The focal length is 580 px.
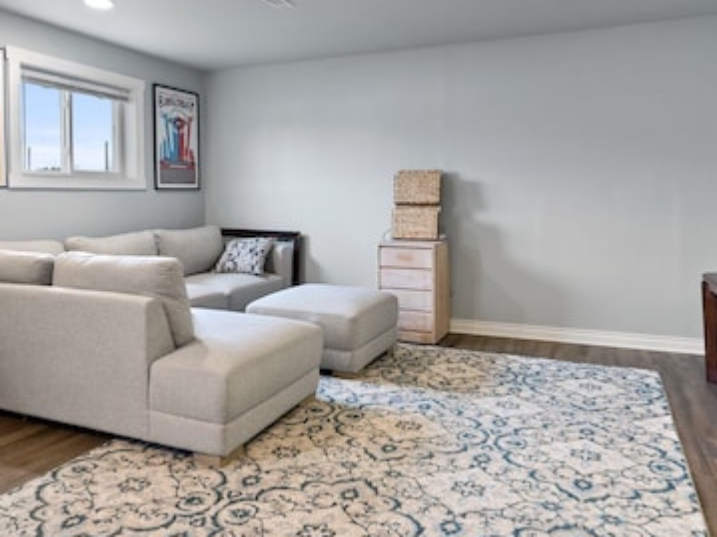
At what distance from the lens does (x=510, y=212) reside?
4612 mm

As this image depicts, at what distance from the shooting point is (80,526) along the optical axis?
6.66 feet

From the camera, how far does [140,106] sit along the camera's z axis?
15.8ft

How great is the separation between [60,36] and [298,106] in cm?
204

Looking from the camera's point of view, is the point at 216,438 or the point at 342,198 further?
the point at 342,198

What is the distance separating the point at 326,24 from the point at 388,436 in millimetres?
2870

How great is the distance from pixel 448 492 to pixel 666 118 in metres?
3.22

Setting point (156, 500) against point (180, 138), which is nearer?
point (156, 500)

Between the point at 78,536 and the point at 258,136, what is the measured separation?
4.07 m

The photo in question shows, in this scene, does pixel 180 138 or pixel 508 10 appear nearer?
pixel 508 10

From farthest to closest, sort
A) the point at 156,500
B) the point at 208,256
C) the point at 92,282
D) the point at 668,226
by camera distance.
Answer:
the point at 208,256 → the point at 668,226 → the point at 92,282 → the point at 156,500

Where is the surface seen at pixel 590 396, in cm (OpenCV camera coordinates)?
(128, 69, 334)

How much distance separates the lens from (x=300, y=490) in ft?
7.50

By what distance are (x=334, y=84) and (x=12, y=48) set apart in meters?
2.53

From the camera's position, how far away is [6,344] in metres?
2.79

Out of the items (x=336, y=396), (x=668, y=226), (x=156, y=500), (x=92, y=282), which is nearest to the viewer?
(x=156, y=500)

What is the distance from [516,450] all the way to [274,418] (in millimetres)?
1097

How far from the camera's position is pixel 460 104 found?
4.66 m

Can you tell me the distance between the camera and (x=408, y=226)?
4.59 metres

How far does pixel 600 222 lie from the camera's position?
14.4 ft

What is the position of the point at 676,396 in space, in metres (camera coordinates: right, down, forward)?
(1.76, 0.69, 3.36)

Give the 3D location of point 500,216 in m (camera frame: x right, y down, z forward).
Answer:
(1.13, -0.43, 4.64)

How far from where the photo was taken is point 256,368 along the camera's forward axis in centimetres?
256
